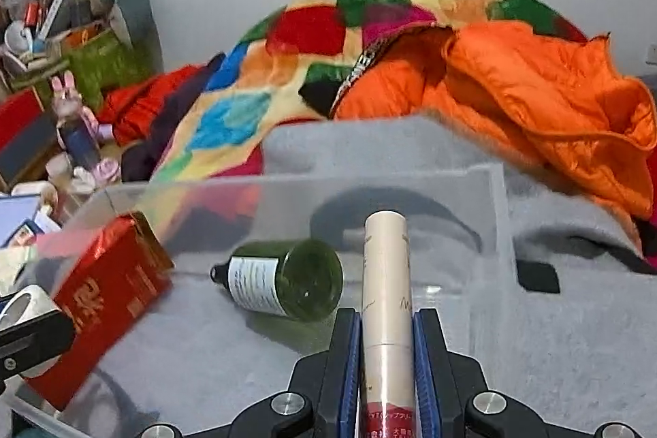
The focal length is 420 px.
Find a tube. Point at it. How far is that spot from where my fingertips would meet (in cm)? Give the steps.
Where the fingertips would meet: pixel (384, 335), depth ≈ 12.9 cm
Tube: pixel (386, 313), depth ≈ 11.5 cm
Forward = object depth − fingertip depth = 11.5 − 12.9 = -1.4 cm
Right of the fingertips ≈ 0.0 cm
Down from the fingertips ≈ -1.0 cm
Total distance = √(forward² + right² + down²) = √((-1.4)² + 0.0² + (-1.0)²) = 1.7 cm
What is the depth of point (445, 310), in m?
0.223
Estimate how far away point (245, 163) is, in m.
0.514
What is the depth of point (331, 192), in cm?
21.4
